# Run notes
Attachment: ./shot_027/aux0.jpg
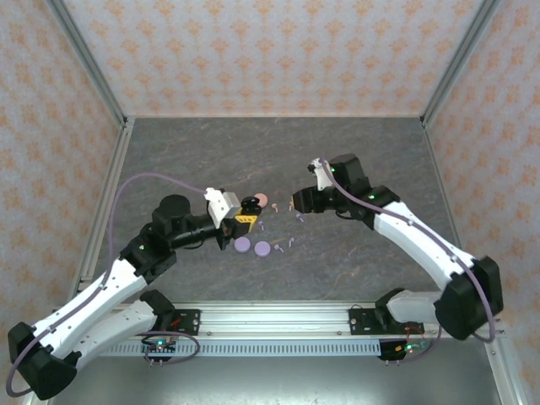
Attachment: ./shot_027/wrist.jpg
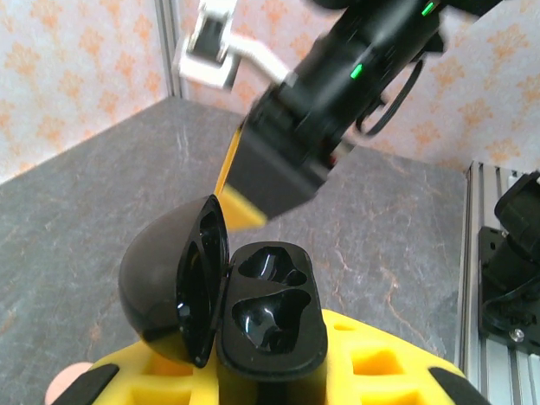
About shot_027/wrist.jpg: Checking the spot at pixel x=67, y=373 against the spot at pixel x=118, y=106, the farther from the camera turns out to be the spot at pixel x=118, y=106.
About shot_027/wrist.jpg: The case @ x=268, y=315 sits 2.7 inches from the camera.
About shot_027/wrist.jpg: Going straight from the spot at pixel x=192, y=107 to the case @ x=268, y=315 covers 32.1 inches.
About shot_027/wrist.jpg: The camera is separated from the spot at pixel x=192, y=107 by 32.3 inches.
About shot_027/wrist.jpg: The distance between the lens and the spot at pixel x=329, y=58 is 8.5 inches.
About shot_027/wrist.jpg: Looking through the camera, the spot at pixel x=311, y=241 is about 19.2 inches away.
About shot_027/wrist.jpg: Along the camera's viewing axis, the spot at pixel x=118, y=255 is 17.8 inches out.
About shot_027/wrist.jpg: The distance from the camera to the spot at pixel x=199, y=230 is 2.8 inches.
